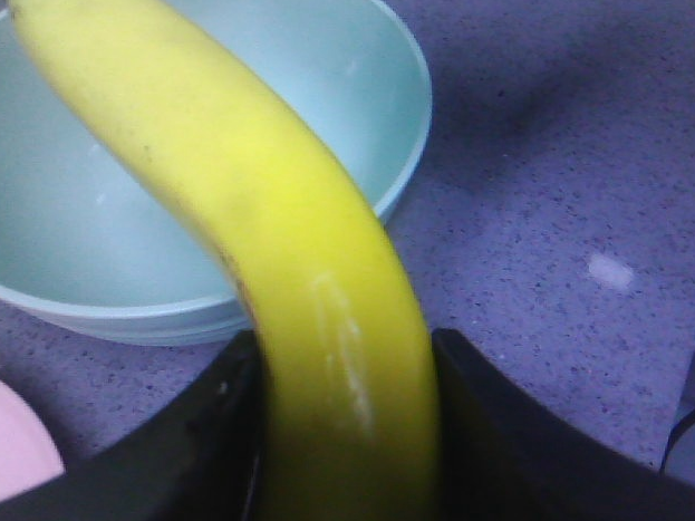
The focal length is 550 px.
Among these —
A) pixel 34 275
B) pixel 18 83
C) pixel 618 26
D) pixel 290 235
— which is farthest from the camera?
pixel 618 26

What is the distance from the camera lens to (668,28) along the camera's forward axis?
0.389m

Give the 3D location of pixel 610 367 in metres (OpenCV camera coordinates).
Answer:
(0.120, 0.049, 0.256)

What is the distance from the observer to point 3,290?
155 mm

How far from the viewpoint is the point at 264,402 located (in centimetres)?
10.3

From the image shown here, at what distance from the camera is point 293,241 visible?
10.9 centimetres

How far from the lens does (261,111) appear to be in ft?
0.410

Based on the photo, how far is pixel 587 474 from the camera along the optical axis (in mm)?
64

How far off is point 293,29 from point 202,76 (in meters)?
0.175

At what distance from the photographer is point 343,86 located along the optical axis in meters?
0.285

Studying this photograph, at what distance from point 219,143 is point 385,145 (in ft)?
0.458

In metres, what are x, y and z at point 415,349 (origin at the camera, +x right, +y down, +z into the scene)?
(0.013, 0.018, 0.109)

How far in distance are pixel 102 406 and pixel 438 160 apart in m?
0.215

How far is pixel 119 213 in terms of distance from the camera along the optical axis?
0.274 metres

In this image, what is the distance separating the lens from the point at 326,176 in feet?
0.382

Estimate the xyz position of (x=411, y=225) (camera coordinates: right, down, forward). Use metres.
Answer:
(0.034, -0.019, 0.294)

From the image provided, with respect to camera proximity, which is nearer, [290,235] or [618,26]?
[290,235]

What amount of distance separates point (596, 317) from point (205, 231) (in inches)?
8.48

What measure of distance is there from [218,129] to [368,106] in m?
0.162

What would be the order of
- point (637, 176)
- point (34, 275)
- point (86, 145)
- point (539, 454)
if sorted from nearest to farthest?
1. point (539, 454)
2. point (34, 275)
3. point (86, 145)
4. point (637, 176)

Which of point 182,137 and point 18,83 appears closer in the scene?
point 182,137

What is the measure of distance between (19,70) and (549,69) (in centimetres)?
30.7
